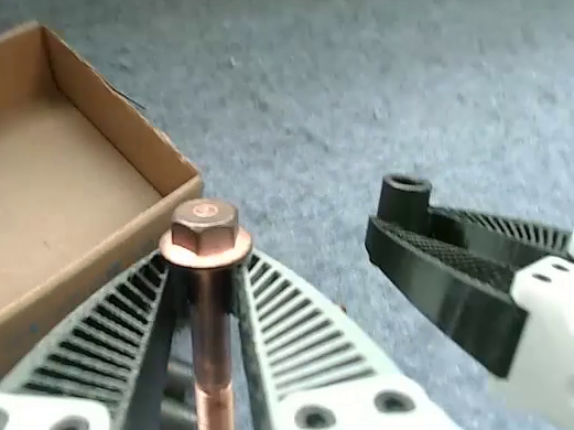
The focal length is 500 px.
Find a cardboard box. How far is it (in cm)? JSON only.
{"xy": [4, 202], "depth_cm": 29.4}
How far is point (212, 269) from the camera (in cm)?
11.6
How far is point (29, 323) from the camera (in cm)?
22.6
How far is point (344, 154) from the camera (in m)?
0.349
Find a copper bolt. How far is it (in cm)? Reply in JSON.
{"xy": [206, 245], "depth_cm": 11.7}
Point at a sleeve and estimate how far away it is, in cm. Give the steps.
Position in the image: (405, 195)
Endpoints: (379, 198), (429, 207)
Apparent size = √((429 − 379)² + (207 − 198)²) = 51 px
Actual size ≈ 1.9 cm
Distance from the camera = focal length × actual size / apparent size = 500 × 1.9 / 51 = 18.6 cm
